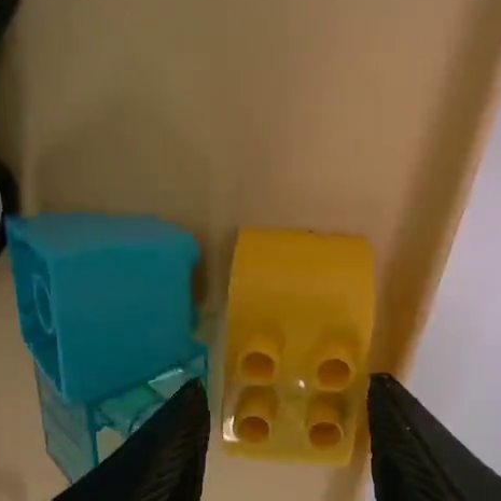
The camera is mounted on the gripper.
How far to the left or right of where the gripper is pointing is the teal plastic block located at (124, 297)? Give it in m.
0.034 m left

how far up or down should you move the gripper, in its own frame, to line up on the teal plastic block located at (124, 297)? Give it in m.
0.025 m up

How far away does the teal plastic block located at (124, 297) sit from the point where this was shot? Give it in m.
approx. 0.087 m

